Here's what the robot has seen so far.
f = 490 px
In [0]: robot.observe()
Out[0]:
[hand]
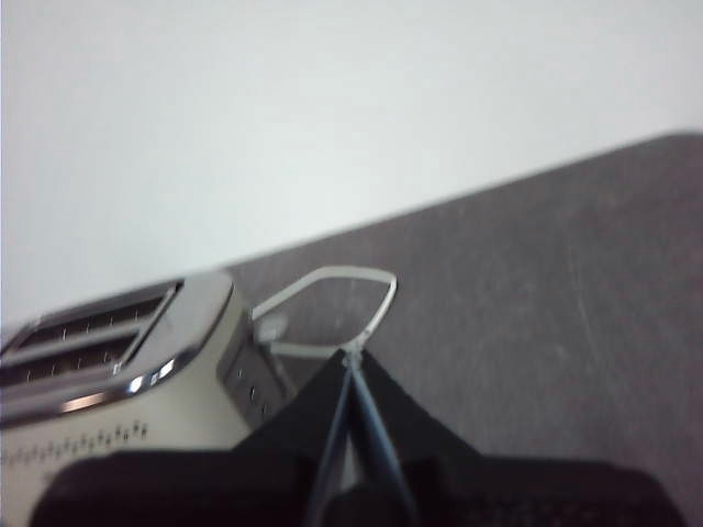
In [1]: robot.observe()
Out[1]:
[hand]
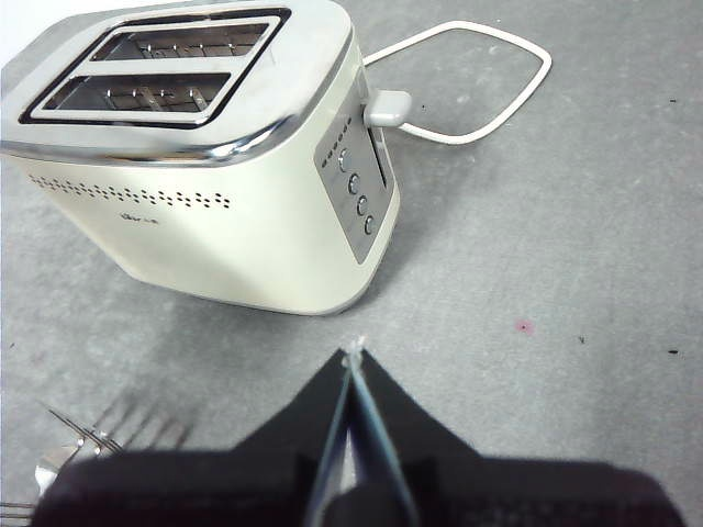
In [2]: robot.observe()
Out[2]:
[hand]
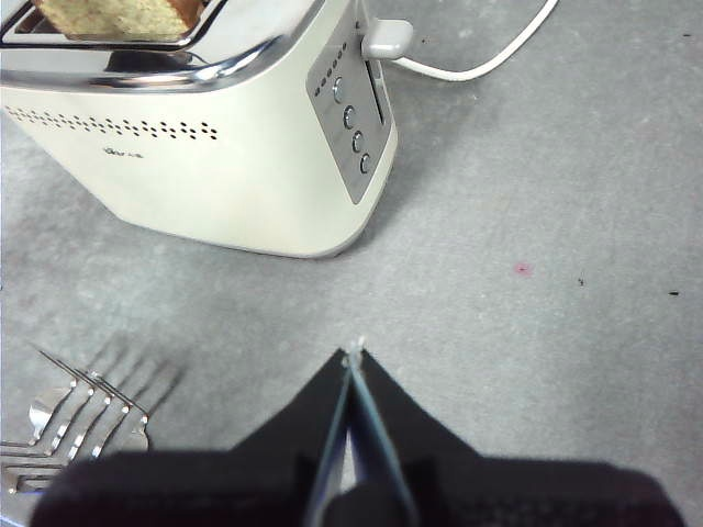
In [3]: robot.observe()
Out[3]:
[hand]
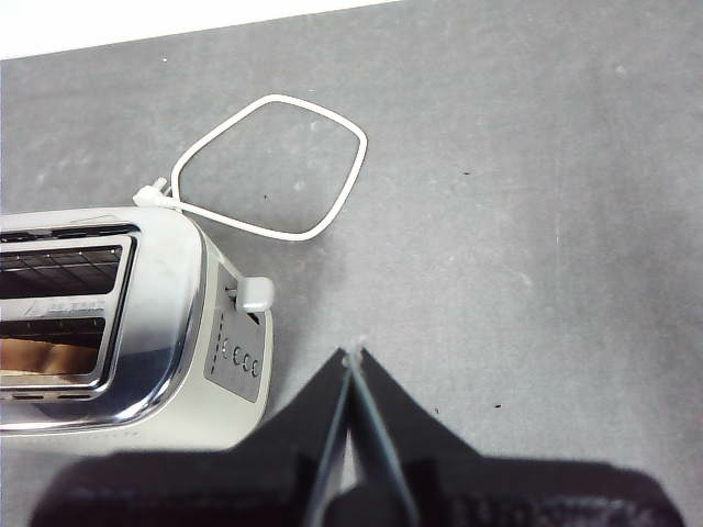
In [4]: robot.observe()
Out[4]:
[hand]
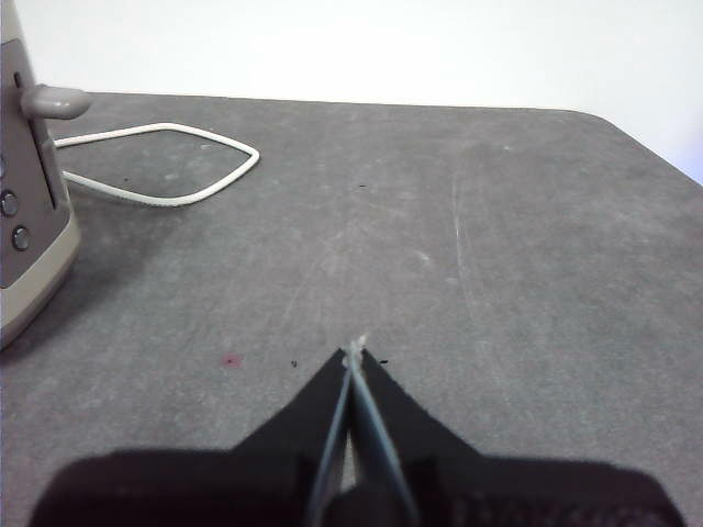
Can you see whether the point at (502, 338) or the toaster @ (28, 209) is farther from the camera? The point at (502, 338) is farther.
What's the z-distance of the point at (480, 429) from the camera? About 25.7 centimeters.
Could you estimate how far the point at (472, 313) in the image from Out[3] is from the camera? It's about 47.4 centimeters away.
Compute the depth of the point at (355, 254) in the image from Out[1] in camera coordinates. Maybe 34.7 centimeters.
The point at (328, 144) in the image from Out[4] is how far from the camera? I'd say 58.6 centimeters.
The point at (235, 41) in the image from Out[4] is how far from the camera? Its depth is about 67.9 centimeters.
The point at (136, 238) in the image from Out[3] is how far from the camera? It's about 34.1 centimeters away.
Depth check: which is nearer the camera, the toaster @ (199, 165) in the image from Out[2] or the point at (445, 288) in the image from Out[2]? It's the toaster @ (199, 165) in the image from Out[2].
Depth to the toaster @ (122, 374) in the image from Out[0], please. Around 32.0 centimeters.
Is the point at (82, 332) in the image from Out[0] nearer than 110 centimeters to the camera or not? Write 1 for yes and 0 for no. 1
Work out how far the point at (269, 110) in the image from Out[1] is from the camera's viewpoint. Looks like 26.1 centimeters.
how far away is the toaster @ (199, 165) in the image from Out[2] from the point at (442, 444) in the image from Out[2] Close to 25.2 centimeters.
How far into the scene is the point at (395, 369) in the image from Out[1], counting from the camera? About 35.3 centimeters.
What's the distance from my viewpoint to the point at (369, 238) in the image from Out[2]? Around 38.5 centimeters.
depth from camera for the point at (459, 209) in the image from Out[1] Depth: 42.6 centimeters.
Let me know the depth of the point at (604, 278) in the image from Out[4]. Roughly 38.3 centimeters from the viewpoint.
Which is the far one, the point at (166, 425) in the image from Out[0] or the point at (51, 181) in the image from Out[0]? That would be the point at (51, 181) in the image from Out[0].
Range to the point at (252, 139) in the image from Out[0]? 79.3 centimeters from the camera.
